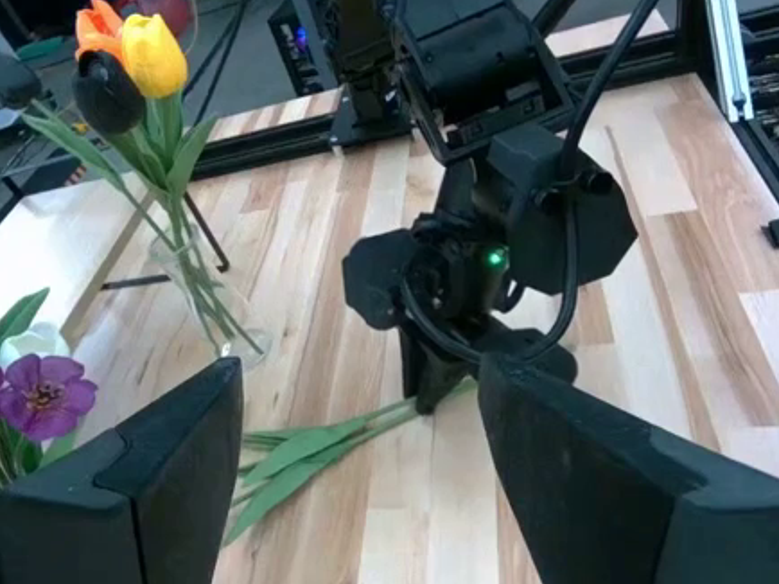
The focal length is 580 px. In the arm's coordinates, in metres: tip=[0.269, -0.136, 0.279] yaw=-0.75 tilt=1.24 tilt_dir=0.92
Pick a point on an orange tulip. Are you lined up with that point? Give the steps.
Orange tulip: pixel (99, 26)
Spot straight below the gripper: below the picture
Offset right in the picture ≈ -0.134 m
Offset up in the picture ≈ 0.283 m
Picture right, in the arm's axes = (cos(yaw), sin(yaw)) = (cos(-0.75), sin(-0.75)) = (0.732, -0.682)
Picture up, in the arm's axes = (-sin(yaw), cos(yaw)) = (0.682, 0.732)
Move = offset right × picture right + offset up × picture up = -0.134 × (0.732, -0.682) + 0.283 × (0.682, 0.732) = (0.095, 0.299) m
Goal = tip + move = (0.269, -0.136) + (0.095, 0.299) = (0.364, 0.163) m
Distance to move = √(0.095² + 0.299²) = 0.314 m
Lined up (within 0.02 m)? 0.314 ≥ 0.02, so no
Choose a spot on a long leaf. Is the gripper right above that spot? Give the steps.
Long leaf: pixel (315, 439)
Spot straight below the gripper: below the picture
Offset right in the picture ≈ -0.096 m
Offset up in the picture ≈ 0.199 m
Picture right, in the arm's axes = (cos(yaw), sin(yaw)) = (cos(-0.75), sin(-0.75)) = (0.732, -0.682)
Picture up, in the arm's axes = (-sin(yaw), cos(yaw)) = (0.682, 0.732)
Move = offset right × picture right + offset up × picture up = -0.096 × (0.732, -0.682) + 0.199 × (0.682, 0.732) = (0.065, 0.211) m
Goal = tip + move = (0.269, -0.136) + (0.065, 0.211) = (0.334, 0.075) m
Distance to move = √(0.065² + 0.211²) = 0.221 m
Lined up (within 0.02 m)? 0.221 ≥ 0.02, so no
